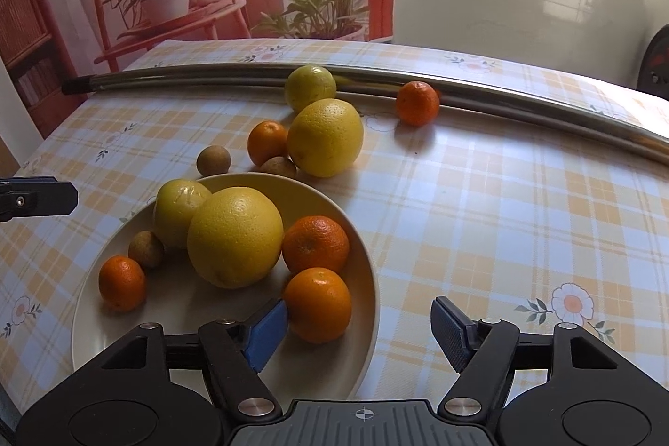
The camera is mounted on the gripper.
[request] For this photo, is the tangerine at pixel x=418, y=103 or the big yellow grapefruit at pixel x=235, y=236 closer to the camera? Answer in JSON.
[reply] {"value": "big yellow grapefruit"}
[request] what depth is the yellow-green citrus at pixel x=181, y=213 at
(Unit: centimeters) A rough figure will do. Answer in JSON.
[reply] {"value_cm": 20}
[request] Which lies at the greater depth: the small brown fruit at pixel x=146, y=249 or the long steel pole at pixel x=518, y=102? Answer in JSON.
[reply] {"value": "long steel pole"}
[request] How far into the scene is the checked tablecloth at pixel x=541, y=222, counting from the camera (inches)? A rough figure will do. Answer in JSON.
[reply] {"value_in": 9}
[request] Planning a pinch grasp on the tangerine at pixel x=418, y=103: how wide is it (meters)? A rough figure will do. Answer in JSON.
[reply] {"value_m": 0.04}
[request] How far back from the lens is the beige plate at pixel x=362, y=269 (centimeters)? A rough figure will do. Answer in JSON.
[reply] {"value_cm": 19}
